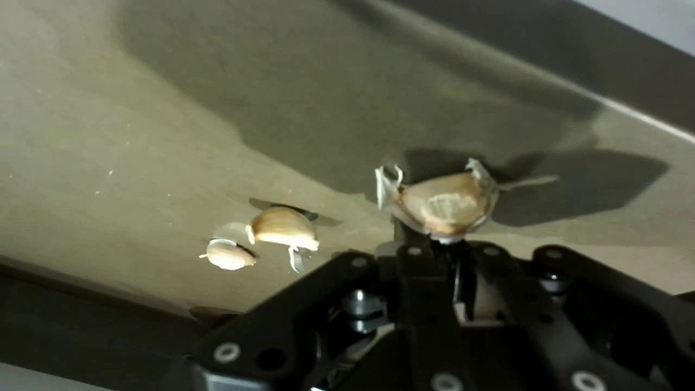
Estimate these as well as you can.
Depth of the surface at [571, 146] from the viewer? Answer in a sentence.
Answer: Looking through the camera, the surface at [571, 146] is about 118 millimetres away.
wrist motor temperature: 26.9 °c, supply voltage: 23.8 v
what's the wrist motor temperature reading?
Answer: 26.9 °c
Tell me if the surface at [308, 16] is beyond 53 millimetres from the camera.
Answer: Yes
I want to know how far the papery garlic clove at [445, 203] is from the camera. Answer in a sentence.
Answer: In camera coordinates, the papery garlic clove at [445, 203] has a depth of 135 millimetres.
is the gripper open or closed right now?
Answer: it looks mostly closed, with its fingertips close together at a clove.
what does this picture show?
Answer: a black robot gripper with a garlic clove at its tips and two other cloves on a dull grey-tan surface.
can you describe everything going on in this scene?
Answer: a black gripper reaches in from the bottom of the view, with a garlic clove in papery skin right at its fingertips. two more cloves lie off to the left on a plain greyish-tan surface. the gripper casts big shadows, and there are dark edges along the top right and bottom left.
